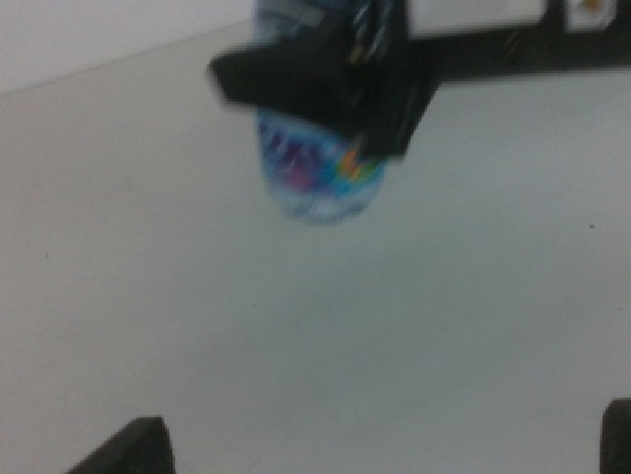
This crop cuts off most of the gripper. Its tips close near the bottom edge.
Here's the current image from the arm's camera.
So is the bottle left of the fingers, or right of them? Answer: To line up with the bottle, the gripper must shift left.
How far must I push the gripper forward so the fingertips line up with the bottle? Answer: The axial distance from the jaws to the bottle is 0.233 m.
